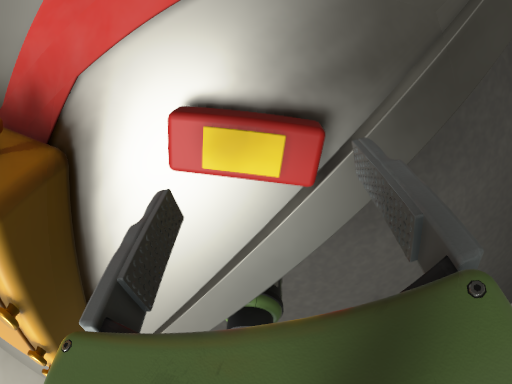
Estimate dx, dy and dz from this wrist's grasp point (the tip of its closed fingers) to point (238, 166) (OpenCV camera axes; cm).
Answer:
(-1.6, -1.3, 5.3)

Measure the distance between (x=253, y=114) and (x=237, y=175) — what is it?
49mm

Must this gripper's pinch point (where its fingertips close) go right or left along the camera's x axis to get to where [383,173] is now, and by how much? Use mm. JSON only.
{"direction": "right", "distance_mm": 48}

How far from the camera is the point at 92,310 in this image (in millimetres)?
76

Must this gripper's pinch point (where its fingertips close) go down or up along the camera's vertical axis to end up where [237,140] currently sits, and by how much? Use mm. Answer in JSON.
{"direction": "up", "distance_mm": 31}

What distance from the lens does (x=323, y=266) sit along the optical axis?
4.317 feet

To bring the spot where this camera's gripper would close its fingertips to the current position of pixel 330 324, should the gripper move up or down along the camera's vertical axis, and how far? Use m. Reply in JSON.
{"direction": "down", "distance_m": 0.029}

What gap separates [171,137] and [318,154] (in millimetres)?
112

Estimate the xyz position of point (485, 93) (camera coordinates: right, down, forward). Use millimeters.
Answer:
(1010, -433, 805)

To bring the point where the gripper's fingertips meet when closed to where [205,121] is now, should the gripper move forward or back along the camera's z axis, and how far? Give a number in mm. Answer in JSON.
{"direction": "forward", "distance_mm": 39}

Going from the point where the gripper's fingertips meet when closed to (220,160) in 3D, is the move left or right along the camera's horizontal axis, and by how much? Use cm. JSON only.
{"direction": "left", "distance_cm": 3.0}

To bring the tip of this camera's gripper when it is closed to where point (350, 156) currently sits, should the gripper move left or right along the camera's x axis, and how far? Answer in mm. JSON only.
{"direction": "right", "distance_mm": 72}

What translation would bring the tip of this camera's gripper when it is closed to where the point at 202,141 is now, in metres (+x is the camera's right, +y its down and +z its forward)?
(-0.043, -0.032, 0.047)

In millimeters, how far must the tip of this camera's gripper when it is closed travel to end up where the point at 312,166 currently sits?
67

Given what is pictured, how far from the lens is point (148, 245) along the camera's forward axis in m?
0.112

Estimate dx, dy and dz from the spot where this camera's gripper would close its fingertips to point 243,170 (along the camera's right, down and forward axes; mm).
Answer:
(-13, -11, 55)

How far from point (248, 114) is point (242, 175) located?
47 millimetres

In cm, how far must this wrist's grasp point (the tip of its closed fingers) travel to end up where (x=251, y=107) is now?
8.8

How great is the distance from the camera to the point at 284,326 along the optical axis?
45 millimetres

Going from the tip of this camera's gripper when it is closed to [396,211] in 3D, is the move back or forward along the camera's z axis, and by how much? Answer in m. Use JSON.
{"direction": "back", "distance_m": 0.057}
